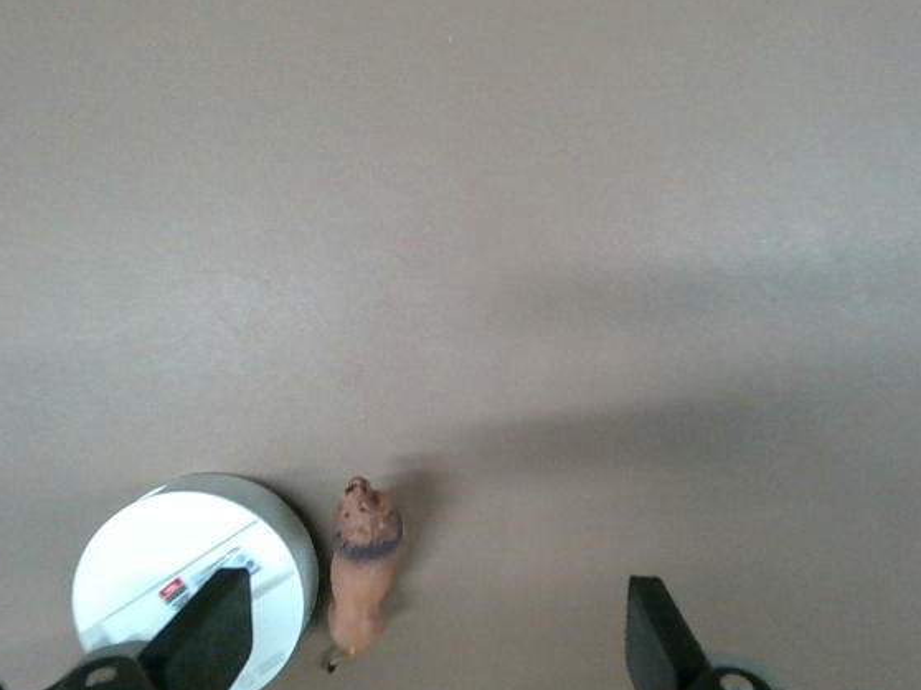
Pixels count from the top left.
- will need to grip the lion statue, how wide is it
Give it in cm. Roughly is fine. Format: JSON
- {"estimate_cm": 3}
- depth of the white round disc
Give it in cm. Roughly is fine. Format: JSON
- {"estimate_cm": 32}
